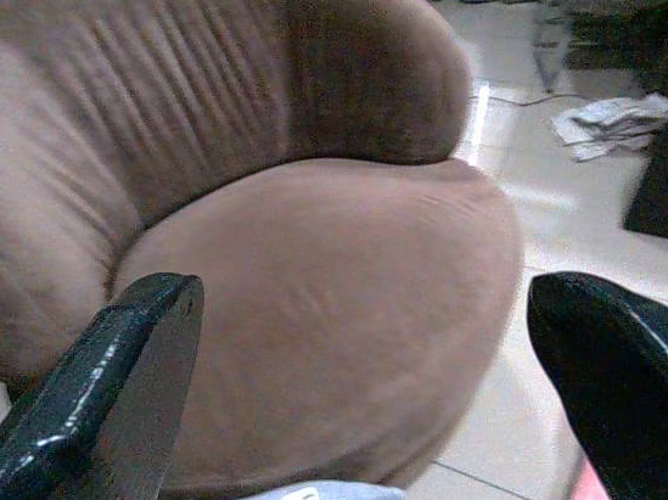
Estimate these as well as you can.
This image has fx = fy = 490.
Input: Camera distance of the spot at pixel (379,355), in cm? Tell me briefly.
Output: From the viewpoint of this photo, the spot at pixel (379,355) is 55.7 cm away.
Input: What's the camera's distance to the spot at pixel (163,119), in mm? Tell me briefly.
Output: The spot at pixel (163,119) lies at roughly 759 mm from the camera.
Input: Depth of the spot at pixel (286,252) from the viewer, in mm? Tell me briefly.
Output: The range from the camera to the spot at pixel (286,252) is 671 mm.
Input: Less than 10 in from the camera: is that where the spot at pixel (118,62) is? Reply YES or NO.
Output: NO.
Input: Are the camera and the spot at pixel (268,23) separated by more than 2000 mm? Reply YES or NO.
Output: NO.
